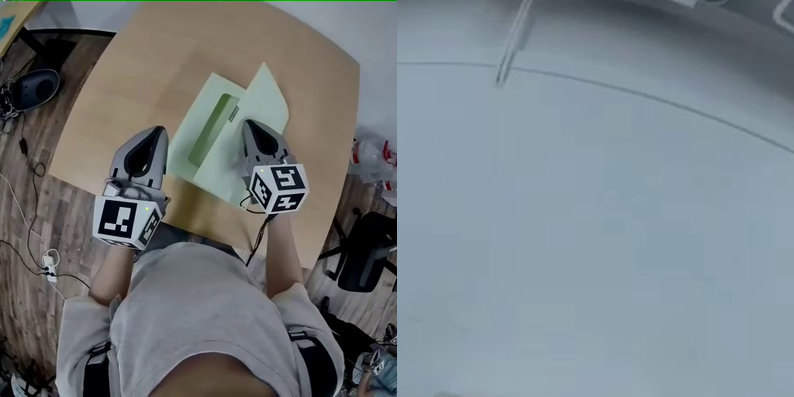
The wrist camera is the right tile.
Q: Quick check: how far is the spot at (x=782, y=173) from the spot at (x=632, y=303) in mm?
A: 1113
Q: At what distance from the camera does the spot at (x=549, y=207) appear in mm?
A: 1011
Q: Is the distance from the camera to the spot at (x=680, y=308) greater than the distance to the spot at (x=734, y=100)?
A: No
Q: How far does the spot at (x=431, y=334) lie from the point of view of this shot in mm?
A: 753
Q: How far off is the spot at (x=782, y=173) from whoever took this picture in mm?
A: 1322
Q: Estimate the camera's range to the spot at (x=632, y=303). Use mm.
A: 905
